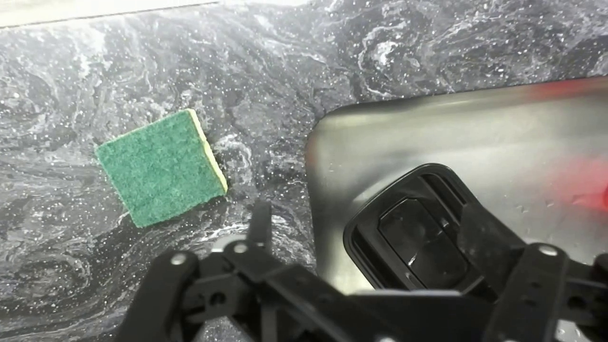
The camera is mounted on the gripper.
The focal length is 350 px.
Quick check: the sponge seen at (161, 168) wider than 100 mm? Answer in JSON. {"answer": false}
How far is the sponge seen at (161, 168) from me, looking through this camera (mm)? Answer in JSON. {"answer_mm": 265}
